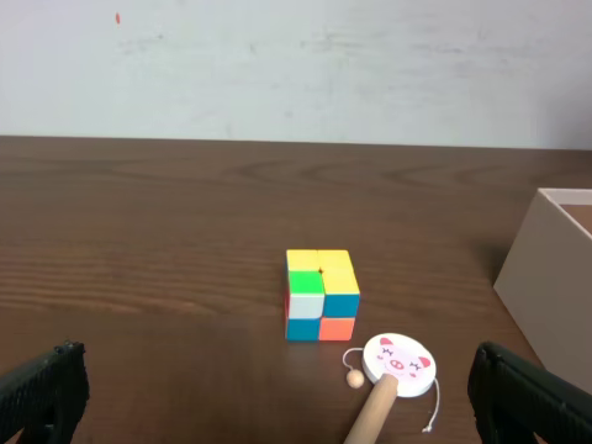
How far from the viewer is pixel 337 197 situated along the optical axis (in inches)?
19.23

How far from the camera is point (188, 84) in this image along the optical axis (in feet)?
1.85

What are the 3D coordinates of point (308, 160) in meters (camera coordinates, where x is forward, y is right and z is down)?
(0.570, 0.018, -0.086)

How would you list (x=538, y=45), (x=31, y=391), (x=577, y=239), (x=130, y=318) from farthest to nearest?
(x=538, y=45) → (x=130, y=318) → (x=577, y=239) → (x=31, y=391)

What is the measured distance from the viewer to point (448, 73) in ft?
1.88

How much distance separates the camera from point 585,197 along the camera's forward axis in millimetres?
319

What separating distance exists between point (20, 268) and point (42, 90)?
333 mm

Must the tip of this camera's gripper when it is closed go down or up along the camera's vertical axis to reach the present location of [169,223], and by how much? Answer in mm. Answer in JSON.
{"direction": "up", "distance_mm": 32}

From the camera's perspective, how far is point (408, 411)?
0.870 ft

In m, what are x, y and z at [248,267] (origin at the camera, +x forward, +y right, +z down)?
(0.374, -0.045, 0.042)

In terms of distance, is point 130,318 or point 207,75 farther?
point 207,75

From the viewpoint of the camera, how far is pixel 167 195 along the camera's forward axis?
472mm

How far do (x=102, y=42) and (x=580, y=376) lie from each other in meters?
0.62

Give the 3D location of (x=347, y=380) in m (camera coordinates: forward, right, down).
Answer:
(0.278, 0.035, 0.109)

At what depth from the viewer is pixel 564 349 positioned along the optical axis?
0.905 feet

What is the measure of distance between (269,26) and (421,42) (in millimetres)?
206

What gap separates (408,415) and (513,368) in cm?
20.3

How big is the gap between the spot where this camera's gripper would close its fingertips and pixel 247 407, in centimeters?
18.8

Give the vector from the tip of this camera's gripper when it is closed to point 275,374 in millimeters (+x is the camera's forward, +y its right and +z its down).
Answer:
(186, -8, 73)

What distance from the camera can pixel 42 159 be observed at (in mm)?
532

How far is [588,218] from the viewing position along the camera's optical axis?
0.33m

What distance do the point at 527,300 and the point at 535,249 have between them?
41 mm

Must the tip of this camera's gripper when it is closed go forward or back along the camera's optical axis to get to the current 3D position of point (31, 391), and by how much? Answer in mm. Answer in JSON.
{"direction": "back", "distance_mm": 21}

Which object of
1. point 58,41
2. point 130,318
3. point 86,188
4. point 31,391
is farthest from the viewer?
point 58,41

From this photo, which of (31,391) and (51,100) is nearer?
(31,391)

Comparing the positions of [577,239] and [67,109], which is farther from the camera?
[67,109]

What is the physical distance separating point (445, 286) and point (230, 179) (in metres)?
0.29
